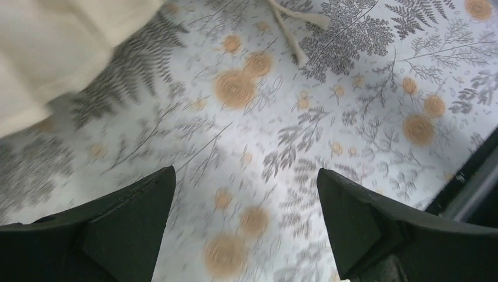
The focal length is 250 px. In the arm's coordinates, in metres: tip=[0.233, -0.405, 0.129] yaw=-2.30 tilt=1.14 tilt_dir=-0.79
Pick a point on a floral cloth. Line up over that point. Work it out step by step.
Floral cloth: at (202, 103)
Spot straight below the gripper: (232, 190)
Error right in the picture ≈ -0.033 m
Error up in the picture ≈ 0.091 m
Picture right, in the arm's axes = (cos(yaw), sin(yaw)) = (cos(-2.30), sin(-2.30)) = (-0.666, -0.746)
Picture up, in the arm's axes = (-sin(yaw), cos(yaw)) = (0.746, -0.666)
Move = error right · picture right + error up · picture up = -0.033 · (-0.666, -0.746) + 0.091 · (0.746, -0.666) = (0.090, -0.036) m
Goal = tip + move = (0.233, -0.405) + (0.090, -0.036) = (0.323, -0.441) m
Length of the move = √(0.090² + (-0.036)²) = 0.097 m
Lined up already (within 0.02 m)? 0.097 ≥ 0.02, so no
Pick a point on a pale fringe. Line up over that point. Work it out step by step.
Pale fringe: at (320, 20)
Spot straight below the gripper: (232, 190)
Error right in the picture ≈ 0.105 m
Error up in the picture ≈ 0.209 m
Picture right, in the arm's axes = (cos(yaw), sin(yaw)) = (cos(-2.30), sin(-2.30)) = (-0.666, -0.746)
Picture up, in the arm's axes = (-sin(yaw), cos(yaw)) = (0.746, -0.666)
Move = error right · picture right + error up · picture up = 0.105 · (-0.666, -0.746) + 0.209 · (0.746, -0.666) = (0.086, -0.218) m
Goal = tip + move = (0.233, -0.405) + (0.086, -0.218) = (0.319, -0.623) m
Length of the move = √(0.086² + (-0.218)²) = 0.234 m
Lined up already (within 0.02 m)? 0.234 ≥ 0.02, so no
